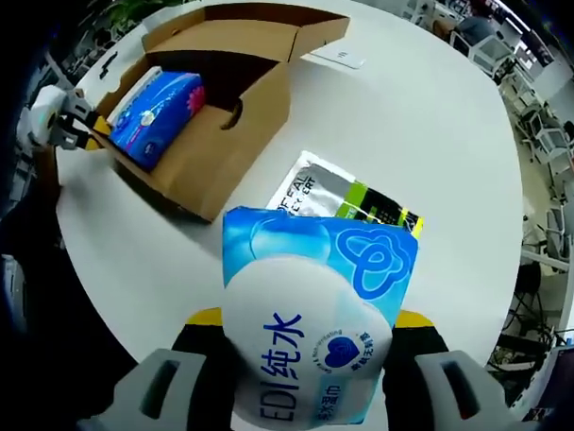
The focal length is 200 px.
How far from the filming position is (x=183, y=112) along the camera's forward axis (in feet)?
0.702

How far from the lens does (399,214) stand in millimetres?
192

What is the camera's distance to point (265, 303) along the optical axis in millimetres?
70

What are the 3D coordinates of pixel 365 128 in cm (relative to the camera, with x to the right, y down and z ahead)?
(10.0, -11.4, 22.4)

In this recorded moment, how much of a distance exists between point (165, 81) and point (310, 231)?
29.1 cm

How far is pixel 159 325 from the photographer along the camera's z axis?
18.1cm

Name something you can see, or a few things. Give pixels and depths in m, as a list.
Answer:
- blue soft pack (155, 117): 0.180 m
- light blue tissue pack (311, 319): 0.068 m
- open brown shoe box (221, 145): 0.142 m
- table (410, 103): 0.237 m
- white card (334, 56): 0.267 m

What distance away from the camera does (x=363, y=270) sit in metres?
0.073

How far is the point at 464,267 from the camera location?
6.96 inches

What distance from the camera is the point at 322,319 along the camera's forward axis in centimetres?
6.7

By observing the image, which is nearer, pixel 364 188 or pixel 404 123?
pixel 364 188

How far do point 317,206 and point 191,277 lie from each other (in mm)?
158

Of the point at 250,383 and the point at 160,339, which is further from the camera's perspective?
the point at 160,339

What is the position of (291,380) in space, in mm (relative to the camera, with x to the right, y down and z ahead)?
(0, 73, 66)

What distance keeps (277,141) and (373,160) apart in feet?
0.380

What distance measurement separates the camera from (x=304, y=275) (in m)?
0.070

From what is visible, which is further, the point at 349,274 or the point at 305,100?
the point at 305,100

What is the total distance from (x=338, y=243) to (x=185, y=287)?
19.1 cm
